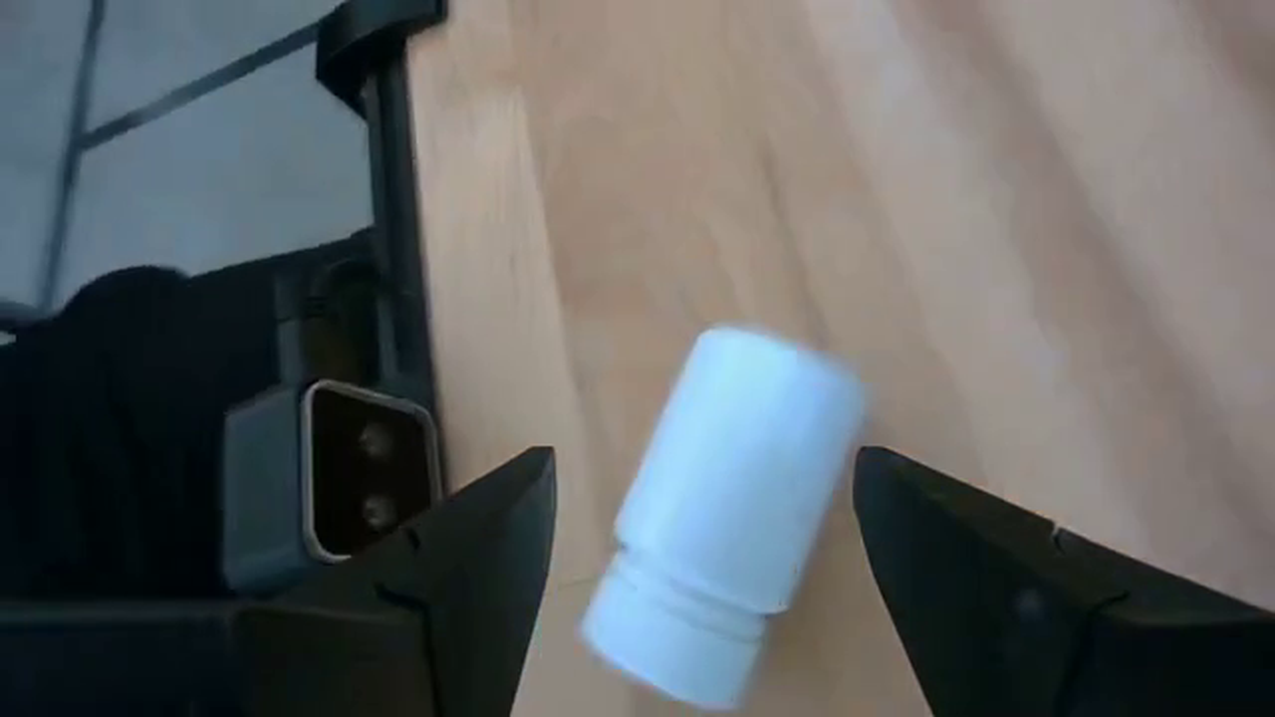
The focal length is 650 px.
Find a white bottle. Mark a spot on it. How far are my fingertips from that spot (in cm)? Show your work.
Where the fingertips would meet: pixel (702, 470), depth ≈ 10.9 cm
White bottle: pixel (728, 520), depth ≈ 11.7 cm
Forward = object depth - fingertip depth = 11.7 - 10.9 = 0.8 cm
Right of the fingertips ≈ 0.5 cm
Down from the fingertips ≈ 1.1 cm
Total distance = sqrt(forward^2 + right^2 + down^2) = sqrt(0.8^2 + 0.5^2 + 1.1^2) = 1.4 cm
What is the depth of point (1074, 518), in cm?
13.0
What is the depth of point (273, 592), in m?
0.132
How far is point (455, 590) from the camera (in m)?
0.064
